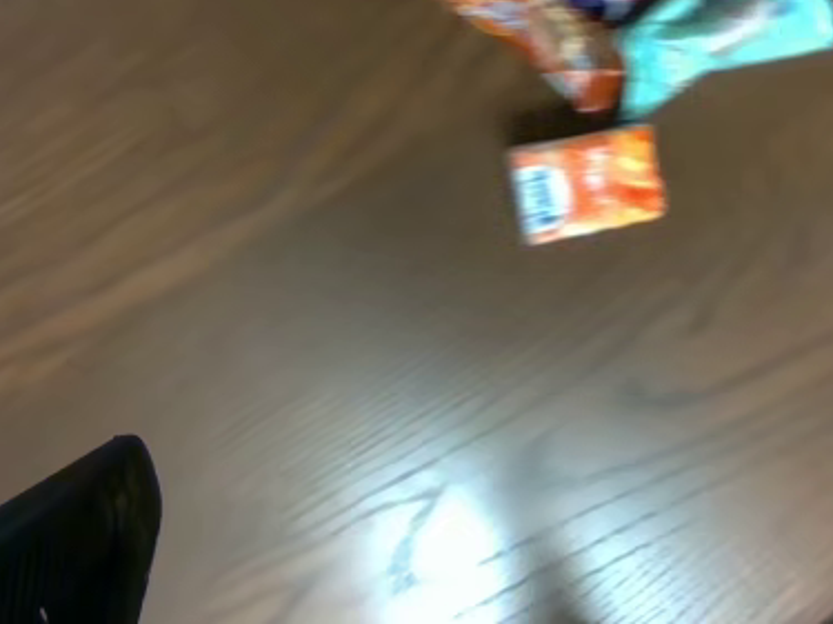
Q: lateral offset of the small orange tissue packet at (589, 189) from the end effector's fingertips.
A) left 0.052 m B) right 0.052 m
Answer: B
Lining up with the teal packet at (756, 21) — what's the left/right and up/down move for the gripper?
A) right 0.134 m; up 0.013 m B) left 0.134 m; up 0.013 m
Answer: A
how far forward along the gripper's axis is the small orange tissue packet at (589, 189) relative to the finger tips
A) 0.278 m B) 0.594 m C) 0.061 m D) 0.130 m
Answer: A
Would the teal packet at (756, 21) remain out ahead of the end effector after it moves 0.7 m forward?
A) No B) Yes
Answer: A
